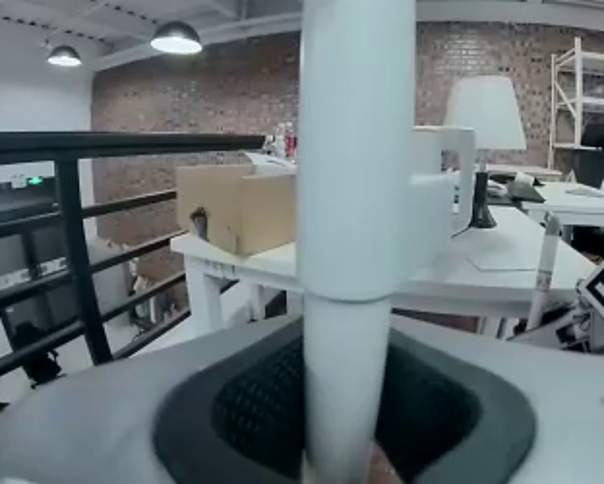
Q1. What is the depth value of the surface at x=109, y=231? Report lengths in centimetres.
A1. Close to 534.4 cm.

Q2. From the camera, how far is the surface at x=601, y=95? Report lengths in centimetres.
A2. The surface at x=601, y=95 sits about 194.5 cm away.

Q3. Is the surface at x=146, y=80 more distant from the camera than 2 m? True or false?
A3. true

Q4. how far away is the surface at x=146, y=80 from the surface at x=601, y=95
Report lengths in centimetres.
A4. Somewhere around 664.7 cm.

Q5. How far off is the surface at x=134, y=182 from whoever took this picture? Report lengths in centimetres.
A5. Approximately 495.0 cm.

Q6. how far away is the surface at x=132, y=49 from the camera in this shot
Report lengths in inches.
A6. I'd estimate 163.8 in.

